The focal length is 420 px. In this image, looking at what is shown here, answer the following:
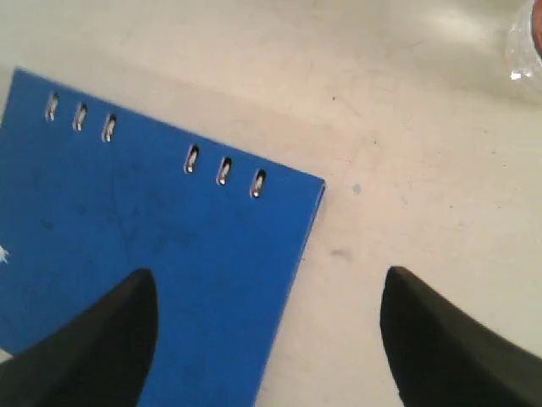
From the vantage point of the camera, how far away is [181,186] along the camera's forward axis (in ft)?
0.742

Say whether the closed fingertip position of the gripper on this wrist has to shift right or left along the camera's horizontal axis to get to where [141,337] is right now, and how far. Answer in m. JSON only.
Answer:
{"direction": "left", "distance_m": 0.032}

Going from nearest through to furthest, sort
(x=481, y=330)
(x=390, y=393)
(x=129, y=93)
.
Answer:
(x=481, y=330) < (x=390, y=393) < (x=129, y=93)

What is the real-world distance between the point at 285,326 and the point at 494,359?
16.0 centimetres

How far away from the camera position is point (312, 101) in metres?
0.233

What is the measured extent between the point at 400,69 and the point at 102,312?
0.636 feet

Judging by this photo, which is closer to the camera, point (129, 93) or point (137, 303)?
point (137, 303)

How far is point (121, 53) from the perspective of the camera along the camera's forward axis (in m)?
0.260

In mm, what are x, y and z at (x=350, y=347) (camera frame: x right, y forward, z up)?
(41, 216, -83)

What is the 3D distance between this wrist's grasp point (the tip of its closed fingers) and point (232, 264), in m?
0.101

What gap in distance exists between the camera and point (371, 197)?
0.222m

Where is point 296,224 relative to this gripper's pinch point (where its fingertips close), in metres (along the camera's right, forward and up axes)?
(0.014, 0.092, 0.012)

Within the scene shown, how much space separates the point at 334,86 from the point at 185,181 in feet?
0.319

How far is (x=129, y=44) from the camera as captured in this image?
260 millimetres

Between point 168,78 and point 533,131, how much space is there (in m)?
0.200

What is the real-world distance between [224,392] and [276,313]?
0.165 feet

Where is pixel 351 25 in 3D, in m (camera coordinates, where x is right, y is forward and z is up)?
(0.045, 0.233, 0.089)

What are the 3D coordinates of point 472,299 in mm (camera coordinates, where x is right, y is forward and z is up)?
(100, 206, -56)

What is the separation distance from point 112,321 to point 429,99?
0.192 m

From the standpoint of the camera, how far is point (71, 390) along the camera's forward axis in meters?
0.070

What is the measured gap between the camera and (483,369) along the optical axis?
70 millimetres

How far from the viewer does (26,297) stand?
9.59 inches

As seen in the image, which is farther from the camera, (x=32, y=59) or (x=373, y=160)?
(x=32, y=59)

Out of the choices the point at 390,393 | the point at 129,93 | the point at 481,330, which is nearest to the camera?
the point at 481,330

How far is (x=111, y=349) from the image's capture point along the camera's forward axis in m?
0.088

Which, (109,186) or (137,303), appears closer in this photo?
(137,303)

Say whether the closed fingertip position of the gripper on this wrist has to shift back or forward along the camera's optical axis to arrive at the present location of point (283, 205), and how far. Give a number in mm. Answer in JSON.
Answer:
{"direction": "forward", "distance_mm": 94}
